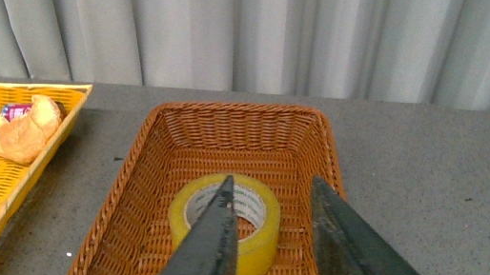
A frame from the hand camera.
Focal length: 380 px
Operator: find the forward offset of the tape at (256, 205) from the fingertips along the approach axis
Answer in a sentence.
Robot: Depth-wise, along the approach, the tape at (256, 205) lies in front of the fingers by 21.2 centimetres.
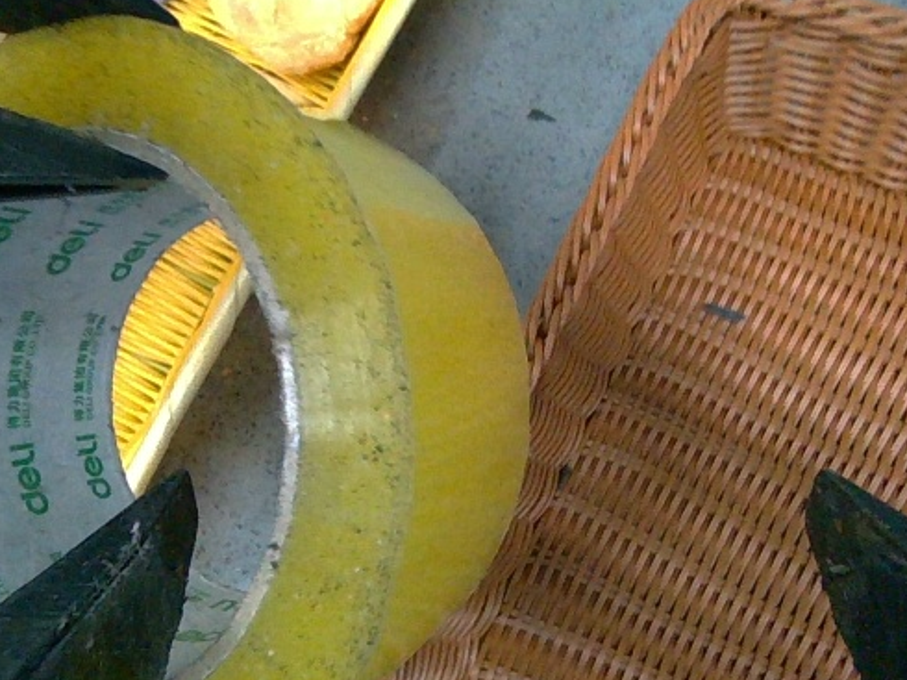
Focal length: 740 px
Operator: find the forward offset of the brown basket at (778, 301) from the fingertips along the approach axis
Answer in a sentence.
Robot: Depth-wise, along the approach, the brown basket at (778, 301) lies in front of the fingers by 18.6 centimetres.
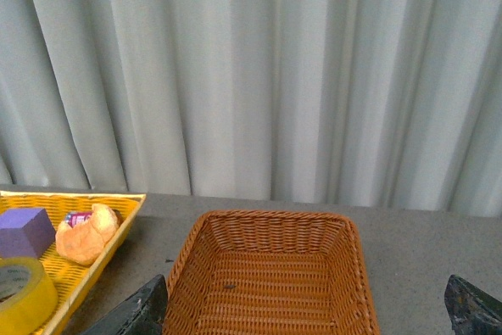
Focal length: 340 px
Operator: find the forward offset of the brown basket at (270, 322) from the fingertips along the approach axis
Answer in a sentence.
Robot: Depth-wise, along the approach, the brown basket at (270, 322) lies in front of the fingers by 21.4 centimetres.
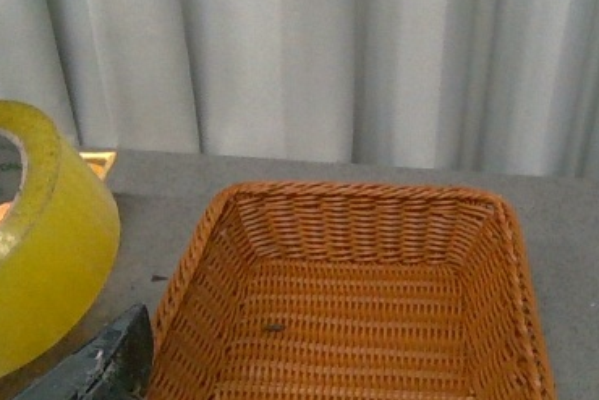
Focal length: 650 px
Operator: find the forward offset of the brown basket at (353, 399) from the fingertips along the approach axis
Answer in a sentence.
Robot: Depth-wise, along the approach, the brown basket at (353, 399) lies in front of the fingers by 21.2 centimetres.
